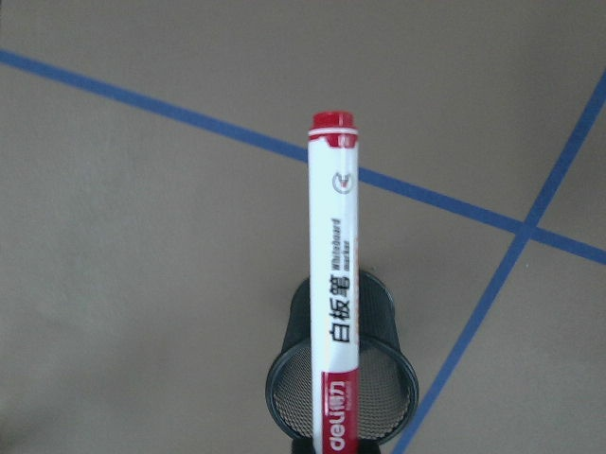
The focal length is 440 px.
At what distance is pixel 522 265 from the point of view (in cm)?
32.6

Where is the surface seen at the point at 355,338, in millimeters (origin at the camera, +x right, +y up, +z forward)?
(15, -32, 128)

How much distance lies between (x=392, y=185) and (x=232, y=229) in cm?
12.4

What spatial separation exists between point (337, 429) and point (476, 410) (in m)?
0.296

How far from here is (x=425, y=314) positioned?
346mm

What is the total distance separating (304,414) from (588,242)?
0.771 feet

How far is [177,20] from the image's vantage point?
29.1 centimetres

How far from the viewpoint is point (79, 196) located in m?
0.337

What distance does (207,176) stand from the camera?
0.324 meters

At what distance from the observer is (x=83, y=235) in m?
0.347

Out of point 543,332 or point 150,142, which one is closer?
point 150,142

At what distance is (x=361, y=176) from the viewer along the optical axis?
1.030 ft

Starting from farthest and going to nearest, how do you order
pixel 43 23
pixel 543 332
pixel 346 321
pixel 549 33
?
pixel 543 332
pixel 43 23
pixel 549 33
pixel 346 321

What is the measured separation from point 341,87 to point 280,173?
0.239 feet

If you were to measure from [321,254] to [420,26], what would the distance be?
21.8 cm

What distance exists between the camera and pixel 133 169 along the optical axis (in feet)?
1.073

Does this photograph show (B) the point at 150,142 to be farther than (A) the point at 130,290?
No

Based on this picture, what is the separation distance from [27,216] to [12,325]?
10.7cm

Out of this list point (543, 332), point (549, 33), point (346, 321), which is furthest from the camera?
point (543, 332)

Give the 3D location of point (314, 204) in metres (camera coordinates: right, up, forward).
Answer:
(0.003, 0.007, 0.124)

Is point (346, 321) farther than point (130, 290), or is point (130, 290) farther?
point (130, 290)

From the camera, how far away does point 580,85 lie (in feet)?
0.925

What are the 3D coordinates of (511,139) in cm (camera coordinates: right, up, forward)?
(14.1, 6.0, 29.7)
